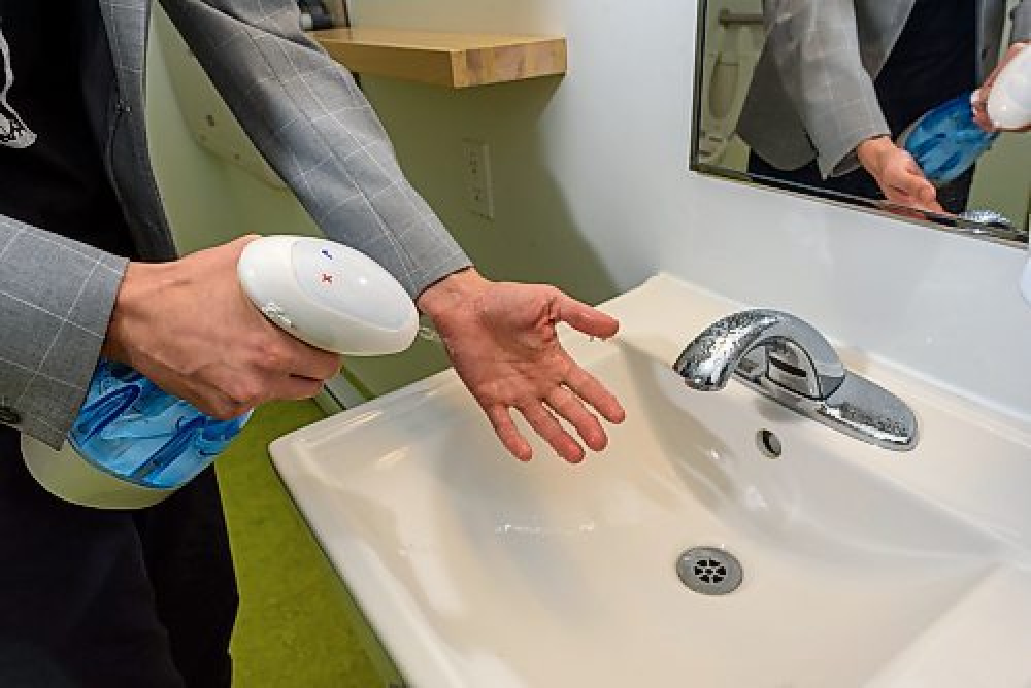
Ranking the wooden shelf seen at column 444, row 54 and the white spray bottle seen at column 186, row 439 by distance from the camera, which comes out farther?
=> The wooden shelf.
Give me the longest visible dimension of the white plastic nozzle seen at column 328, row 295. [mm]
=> 97 mm.
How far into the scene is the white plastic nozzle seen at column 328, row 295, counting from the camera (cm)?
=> 54.0 cm.
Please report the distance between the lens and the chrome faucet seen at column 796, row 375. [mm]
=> 747 mm.
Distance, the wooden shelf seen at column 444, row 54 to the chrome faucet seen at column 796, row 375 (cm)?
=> 42.3 cm.
